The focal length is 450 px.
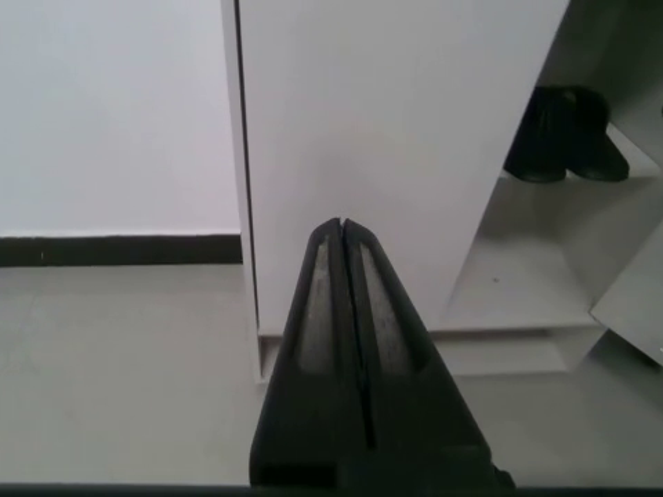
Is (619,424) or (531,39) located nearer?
(531,39)

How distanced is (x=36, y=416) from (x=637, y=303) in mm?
680

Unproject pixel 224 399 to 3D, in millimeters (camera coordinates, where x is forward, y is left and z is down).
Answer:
(535, 132, 185)

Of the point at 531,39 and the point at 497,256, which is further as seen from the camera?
the point at 497,256

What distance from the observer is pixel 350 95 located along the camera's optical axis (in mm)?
297

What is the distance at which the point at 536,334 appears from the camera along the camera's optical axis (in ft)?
2.080

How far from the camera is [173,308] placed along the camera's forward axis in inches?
24.04

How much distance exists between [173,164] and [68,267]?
24.4 cm

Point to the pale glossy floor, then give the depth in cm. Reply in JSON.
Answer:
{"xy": [58, 373], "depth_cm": 53.3}

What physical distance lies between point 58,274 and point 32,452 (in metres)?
0.257

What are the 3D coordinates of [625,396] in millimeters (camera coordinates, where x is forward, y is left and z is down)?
(602, -386, 196)

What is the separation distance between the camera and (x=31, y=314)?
0.581 m

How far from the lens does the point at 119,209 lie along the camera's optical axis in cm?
59.1

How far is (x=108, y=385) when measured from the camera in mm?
531

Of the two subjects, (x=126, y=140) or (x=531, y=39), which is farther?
(x=126, y=140)

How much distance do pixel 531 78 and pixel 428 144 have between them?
0.077 meters

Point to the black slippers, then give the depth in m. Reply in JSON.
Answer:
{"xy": [569, 131], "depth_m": 0.440}

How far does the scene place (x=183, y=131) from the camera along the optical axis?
1.738ft

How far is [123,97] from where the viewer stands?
1.623ft
